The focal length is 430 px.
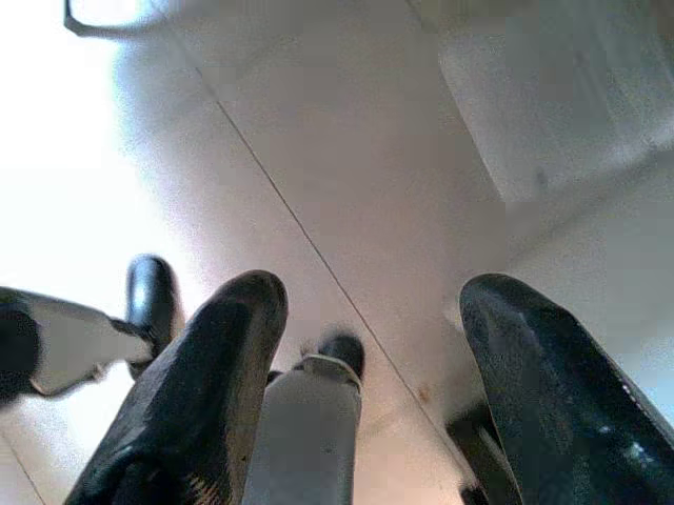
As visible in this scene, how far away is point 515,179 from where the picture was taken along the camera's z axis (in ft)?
2.081

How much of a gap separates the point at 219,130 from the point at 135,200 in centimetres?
16.7

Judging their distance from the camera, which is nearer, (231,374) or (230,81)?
(231,374)

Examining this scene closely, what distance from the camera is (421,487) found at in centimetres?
64.8

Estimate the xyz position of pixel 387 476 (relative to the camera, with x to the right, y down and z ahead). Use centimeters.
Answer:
(7.5, 34.5, 65.0)

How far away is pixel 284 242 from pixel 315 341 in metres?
0.158

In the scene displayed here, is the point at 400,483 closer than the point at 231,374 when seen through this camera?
No

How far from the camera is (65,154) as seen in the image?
650 mm

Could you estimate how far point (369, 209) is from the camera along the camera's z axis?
642 millimetres

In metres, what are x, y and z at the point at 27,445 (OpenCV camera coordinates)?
(-0.480, 0.301, 0.658)

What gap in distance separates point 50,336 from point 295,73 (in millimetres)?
472

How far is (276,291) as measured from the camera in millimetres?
96

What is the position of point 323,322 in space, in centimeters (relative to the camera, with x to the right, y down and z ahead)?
(-2.2, 11.0, 65.0)

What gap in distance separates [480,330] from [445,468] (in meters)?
0.652

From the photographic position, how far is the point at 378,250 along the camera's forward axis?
0.644 metres

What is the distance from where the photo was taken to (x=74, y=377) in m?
0.409

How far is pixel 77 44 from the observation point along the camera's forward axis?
643 millimetres

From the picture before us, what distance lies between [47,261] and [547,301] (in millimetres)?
753

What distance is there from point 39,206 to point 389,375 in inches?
23.52

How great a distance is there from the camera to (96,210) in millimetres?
650

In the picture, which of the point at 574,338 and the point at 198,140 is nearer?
the point at 574,338
